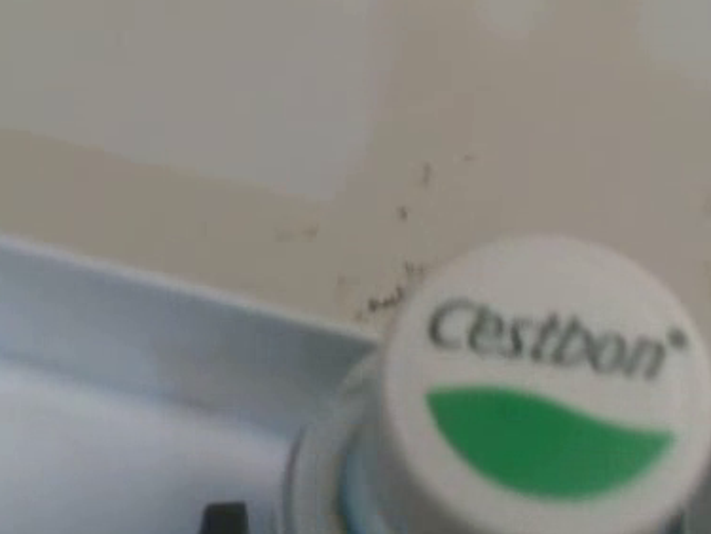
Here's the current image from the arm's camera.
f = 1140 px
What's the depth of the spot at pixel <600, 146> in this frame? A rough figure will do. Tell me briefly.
About 344 mm from the camera.
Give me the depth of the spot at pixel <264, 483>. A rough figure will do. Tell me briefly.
291 mm or so.
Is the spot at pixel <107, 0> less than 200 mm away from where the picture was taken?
No
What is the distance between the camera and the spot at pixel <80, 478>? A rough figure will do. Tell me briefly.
Somewhere near 291 mm.
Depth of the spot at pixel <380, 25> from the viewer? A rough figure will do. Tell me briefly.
363 mm from the camera.
